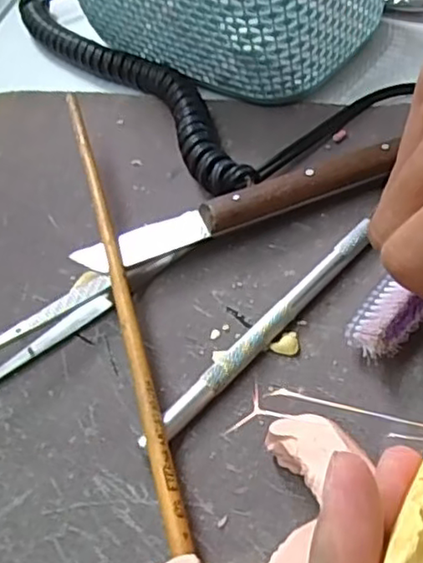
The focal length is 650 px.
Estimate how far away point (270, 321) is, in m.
0.225
